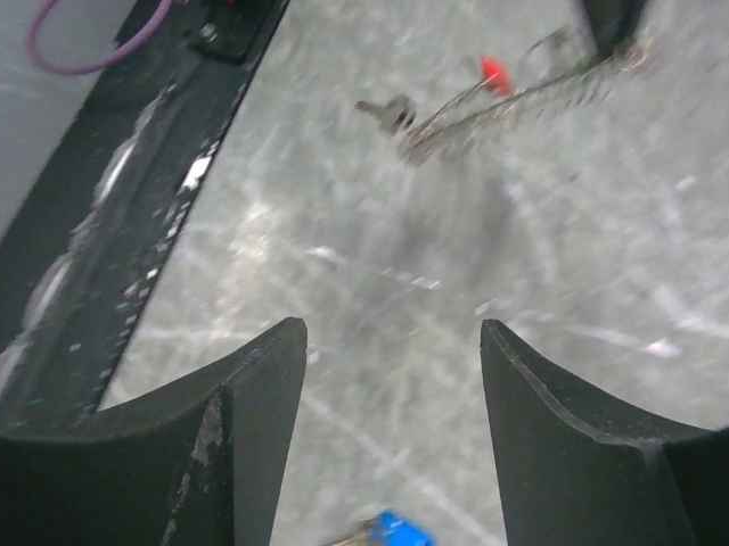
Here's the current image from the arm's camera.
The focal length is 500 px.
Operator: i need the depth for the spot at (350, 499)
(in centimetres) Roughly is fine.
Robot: 36 centimetres
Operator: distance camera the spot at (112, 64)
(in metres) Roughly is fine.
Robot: 0.46 metres
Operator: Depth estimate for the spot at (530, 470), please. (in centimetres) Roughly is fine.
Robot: 9 centimetres
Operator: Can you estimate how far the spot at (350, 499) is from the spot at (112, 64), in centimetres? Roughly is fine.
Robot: 42 centimetres
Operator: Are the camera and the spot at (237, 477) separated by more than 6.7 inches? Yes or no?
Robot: no
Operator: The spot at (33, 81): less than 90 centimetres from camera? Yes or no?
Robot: yes
